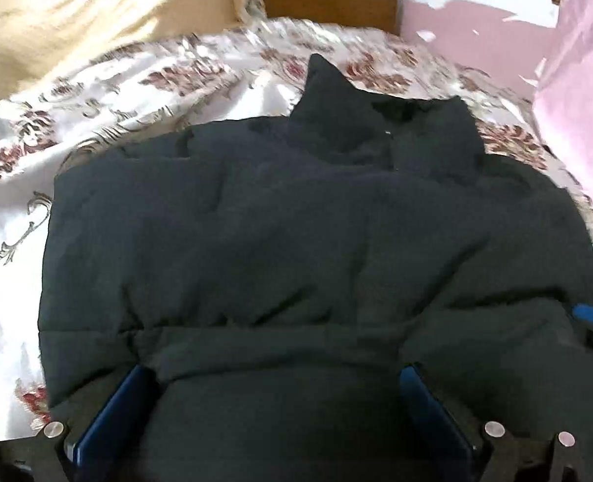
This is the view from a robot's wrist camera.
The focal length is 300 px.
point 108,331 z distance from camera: 10.4 centimeters
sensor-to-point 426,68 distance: 73.2 centimeters
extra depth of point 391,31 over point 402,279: 110.9 centimeters
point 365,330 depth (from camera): 11.7 centimeters
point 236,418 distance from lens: 8.4 centimeters
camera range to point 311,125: 22.0 centimeters
